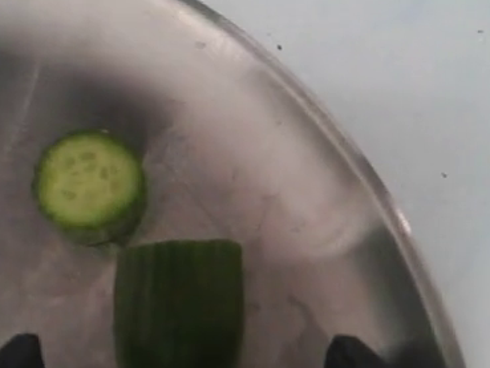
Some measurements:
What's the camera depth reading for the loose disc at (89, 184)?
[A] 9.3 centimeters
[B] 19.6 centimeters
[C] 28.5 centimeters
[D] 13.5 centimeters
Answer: D
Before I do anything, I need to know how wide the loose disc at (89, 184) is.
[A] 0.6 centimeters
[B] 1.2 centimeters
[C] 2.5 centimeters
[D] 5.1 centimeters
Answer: C
